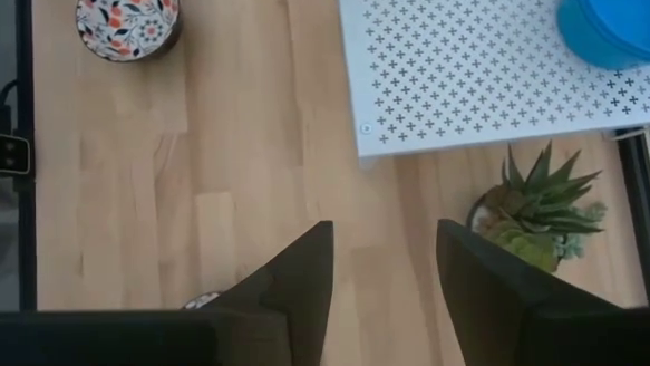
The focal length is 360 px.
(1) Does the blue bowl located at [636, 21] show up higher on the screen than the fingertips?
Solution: Yes.
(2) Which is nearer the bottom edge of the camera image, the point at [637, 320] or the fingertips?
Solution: The point at [637, 320] is nearer the bottom of the camera image than the fingertips.
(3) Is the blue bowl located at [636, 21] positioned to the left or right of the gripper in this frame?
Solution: Confirmed: right.
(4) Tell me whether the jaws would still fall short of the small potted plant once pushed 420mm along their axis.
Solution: no
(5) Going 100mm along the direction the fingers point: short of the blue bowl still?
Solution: yes
